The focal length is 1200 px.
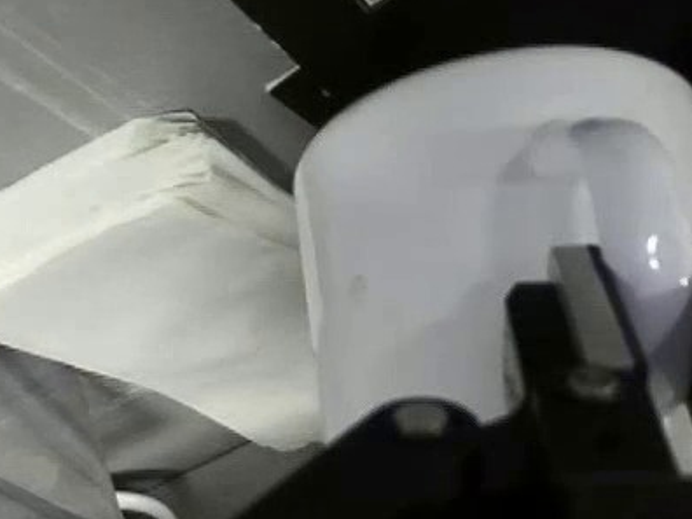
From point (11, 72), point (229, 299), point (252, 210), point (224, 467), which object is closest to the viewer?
point (11, 72)

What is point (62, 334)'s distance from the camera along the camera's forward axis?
352 mm

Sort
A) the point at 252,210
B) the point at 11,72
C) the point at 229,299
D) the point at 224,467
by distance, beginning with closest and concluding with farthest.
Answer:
the point at 11,72 < the point at 252,210 < the point at 229,299 < the point at 224,467

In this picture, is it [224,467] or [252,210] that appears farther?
[224,467]

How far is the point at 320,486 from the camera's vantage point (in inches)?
4.46

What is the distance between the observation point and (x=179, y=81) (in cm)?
30.5

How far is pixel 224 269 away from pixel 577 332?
21.7 centimetres

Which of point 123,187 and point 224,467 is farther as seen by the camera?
point 224,467

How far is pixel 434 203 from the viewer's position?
0.605ft

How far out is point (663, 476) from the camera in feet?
0.340

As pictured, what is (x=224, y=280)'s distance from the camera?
0.354 m

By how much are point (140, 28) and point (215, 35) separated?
0.019 meters

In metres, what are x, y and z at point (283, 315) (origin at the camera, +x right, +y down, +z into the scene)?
(-0.019, 0.017, 0.384)

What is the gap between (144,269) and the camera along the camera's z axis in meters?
0.332

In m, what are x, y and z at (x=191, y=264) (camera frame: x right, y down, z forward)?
(-0.043, 0.001, 0.337)

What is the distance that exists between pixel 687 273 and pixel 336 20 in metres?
0.150

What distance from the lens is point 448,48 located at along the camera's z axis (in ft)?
1.016

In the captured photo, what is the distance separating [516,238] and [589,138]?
0.73 inches

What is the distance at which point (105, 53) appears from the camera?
11.47 inches

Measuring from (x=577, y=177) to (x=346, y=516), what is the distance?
0.265ft

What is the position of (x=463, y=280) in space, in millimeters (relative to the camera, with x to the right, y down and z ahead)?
(18, 3, 178)

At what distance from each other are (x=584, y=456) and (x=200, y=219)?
0.217 meters

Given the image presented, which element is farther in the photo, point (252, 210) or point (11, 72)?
point (252, 210)
